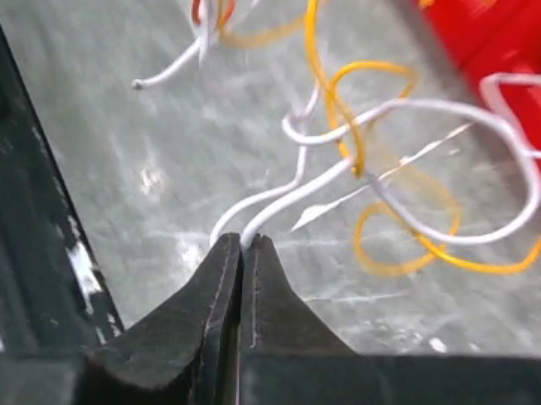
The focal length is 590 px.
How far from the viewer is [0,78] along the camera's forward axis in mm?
372

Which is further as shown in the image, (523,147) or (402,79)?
(402,79)

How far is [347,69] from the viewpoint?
323 millimetres

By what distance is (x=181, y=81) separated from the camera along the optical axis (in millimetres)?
345

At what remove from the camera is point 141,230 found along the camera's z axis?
323 mm

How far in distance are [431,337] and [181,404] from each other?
0.813 ft

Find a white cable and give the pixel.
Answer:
(532, 172)

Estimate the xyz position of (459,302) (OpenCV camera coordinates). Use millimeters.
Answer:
(89, 47, 279)

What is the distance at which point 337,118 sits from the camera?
317mm

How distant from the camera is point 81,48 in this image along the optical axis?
0.368 metres

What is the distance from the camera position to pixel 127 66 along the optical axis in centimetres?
35.7

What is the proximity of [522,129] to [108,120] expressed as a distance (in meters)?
0.228

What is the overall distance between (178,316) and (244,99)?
0.829ft

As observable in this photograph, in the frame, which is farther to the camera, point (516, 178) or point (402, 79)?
point (402, 79)

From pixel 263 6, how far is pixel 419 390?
34.2cm

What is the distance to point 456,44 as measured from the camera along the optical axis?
0.279 m

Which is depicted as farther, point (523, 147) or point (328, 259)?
point (328, 259)

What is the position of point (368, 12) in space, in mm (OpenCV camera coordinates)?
(56, -109, 333)
